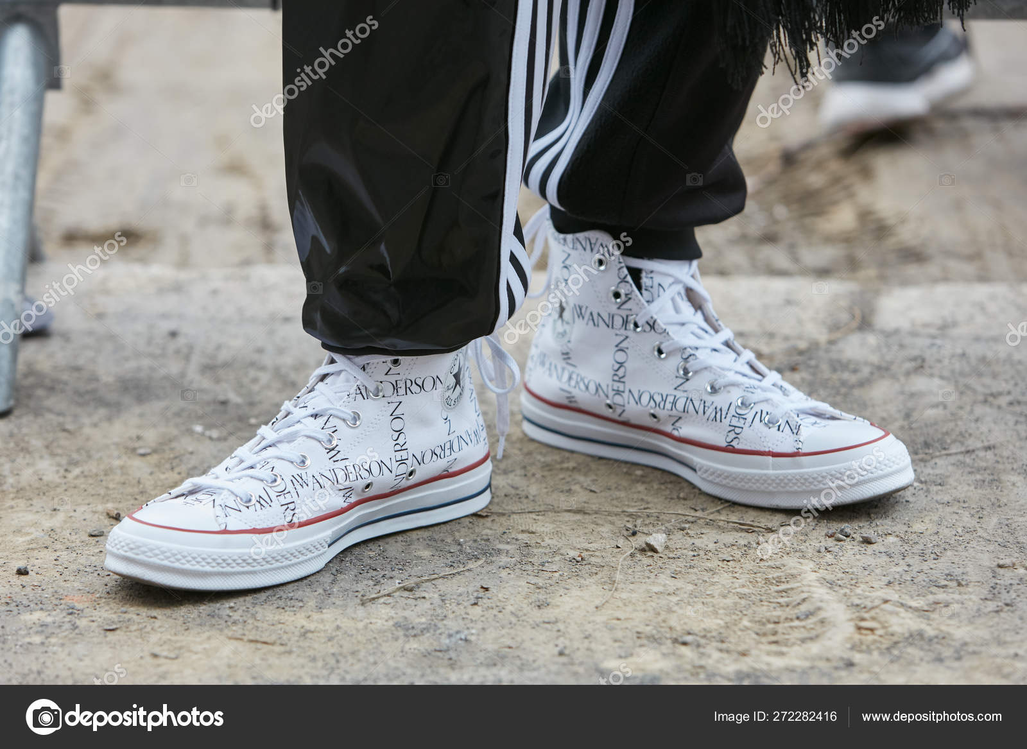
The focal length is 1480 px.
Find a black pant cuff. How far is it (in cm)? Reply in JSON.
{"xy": [637, 236], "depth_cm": 96.3}
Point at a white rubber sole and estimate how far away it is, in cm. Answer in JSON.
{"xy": [730, 466], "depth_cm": 93.8}
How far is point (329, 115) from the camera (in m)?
0.801
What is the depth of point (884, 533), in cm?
89.1
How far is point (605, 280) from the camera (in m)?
0.972
